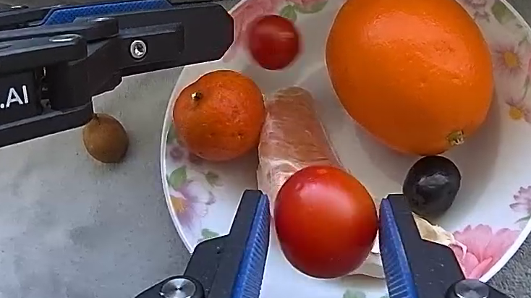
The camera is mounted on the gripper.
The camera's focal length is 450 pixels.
Question: Sliding the camera sideways to get the dark plum out of the shot quickest, which way should it move, right or left?
Answer: Left

Question: Sweeping the dark plum away from the mandarin at pixel 218,115 means moving it which way in the image, left or right?
Answer: Right

Question: Would a coin placed midway between the mandarin at pixel 218,115 and the small brown kiwi-like fruit at pixel 105,138 be on the right of the small brown kiwi-like fruit at pixel 105,138 in the photo?
Answer: Yes

Question: To line the small cherry tomato at pixel 273,40 up horizontally with the small brown kiwi-like fruit at pixel 105,138 in the image, which way should it slide, right or left?
Answer: Left

Question: Which of the red tomato at pixel 326,220 or the dark plum would a ball rolled straight from the camera at constant speed hit first, if aimed at each in turn?
Answer: The red tomato

